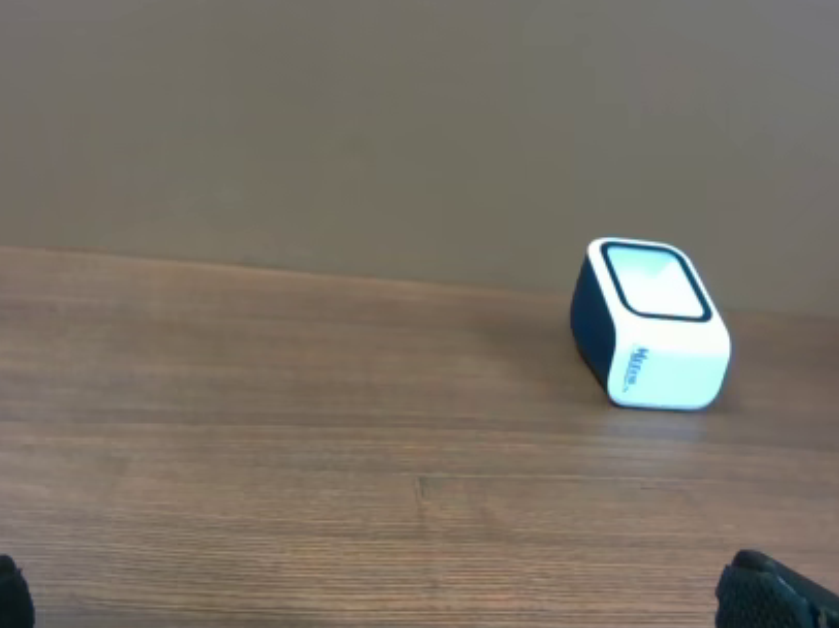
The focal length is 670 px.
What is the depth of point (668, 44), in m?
0.538
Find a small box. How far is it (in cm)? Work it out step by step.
Pixel: (645, 319)
Endpoints: (571, 323), (722, 323)
Size in pixels = 722 - 571 = 151 px
Physical size ≈ 10.9 cm
Distance from the camera = focal length * physical size / size in pixels = 670 * 10.9 / 151 = 48.4 cm
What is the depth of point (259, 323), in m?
0.521
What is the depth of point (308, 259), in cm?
61.3
